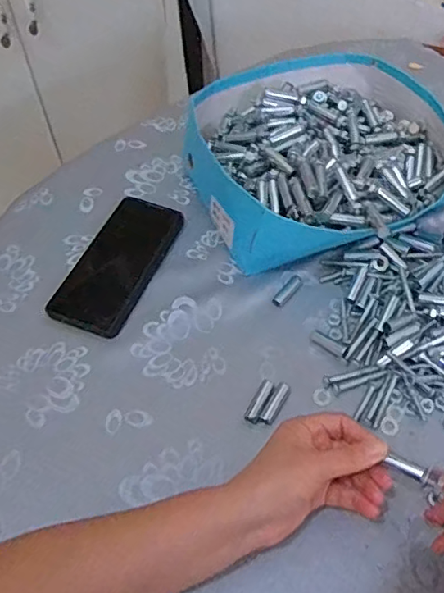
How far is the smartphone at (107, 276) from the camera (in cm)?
57.5
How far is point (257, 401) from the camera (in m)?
0.478
